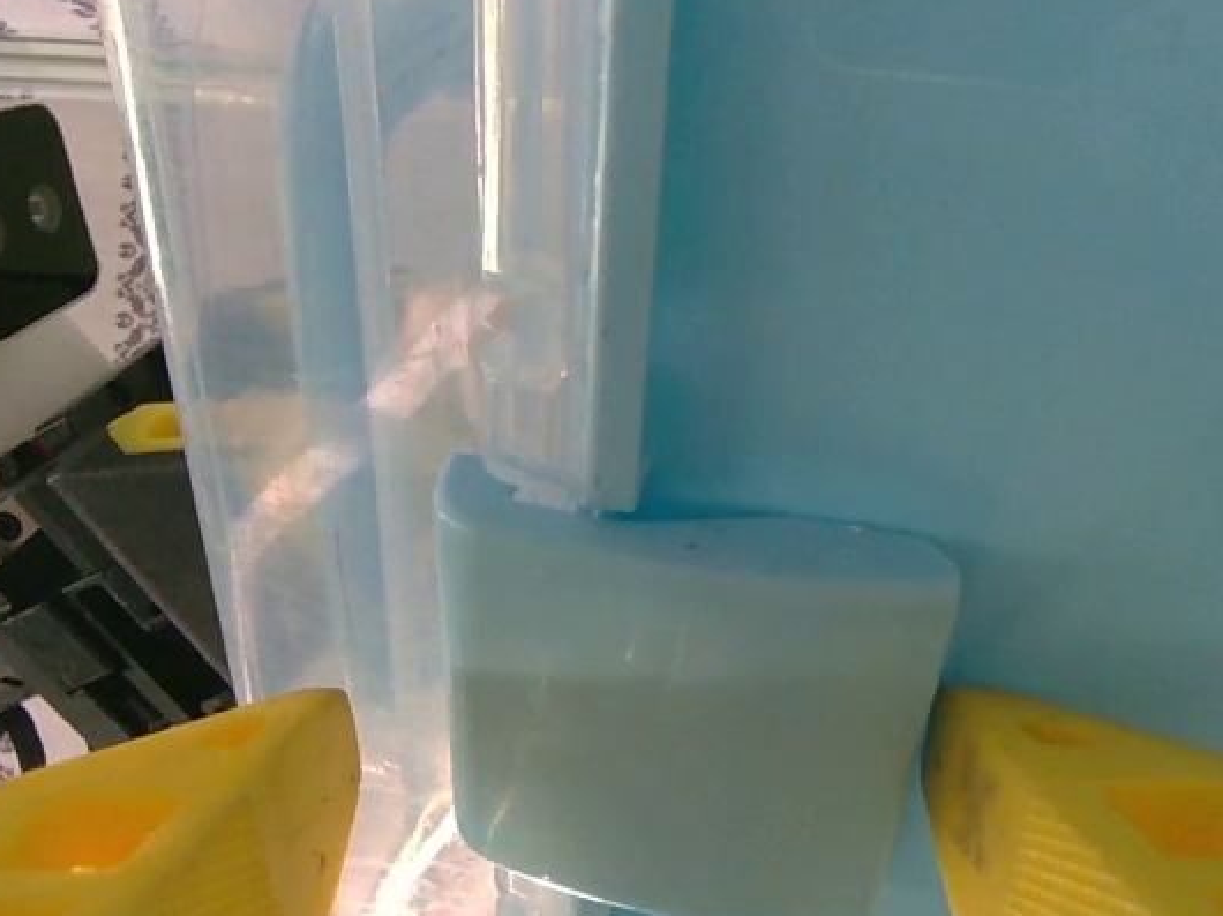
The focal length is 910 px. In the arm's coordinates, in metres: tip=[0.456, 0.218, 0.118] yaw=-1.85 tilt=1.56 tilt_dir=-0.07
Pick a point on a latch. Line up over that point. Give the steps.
Latch: at (693, 702)
Spot straight below the gripper: (641, 733)
Gap right in the picture ≈ 0.014 m
Gap up in the picture ≈ -0.005 m, ignoring height (the point only appears above the landing spot because of the viewpoint)
Picture right, in the arm's axes = (cos(yaw), sin(yaw)) = (cos(-1.85), sin(-1.85)) = (-0.276, -0.961)
Picture up, in the arm's axes = (-sin(yaw), cos(yaw)) = (0.961, -0.276)
Move = gap right × picture right + gap up × picture up = 0.014 × (-0.276, -0.961) + (-0.005) × (0.961, -0.276) = (-0.009, -0.012) m
New position = tip + move = (0.456, 0.218) + (-0.009, -0.012) = (0.447, 0.206) m
Distance to move = √((-0.009)² + (-0.012)²) = 0.015 m
Lined up already (within 0.02 m)? 0.015 < 0.02, so yes
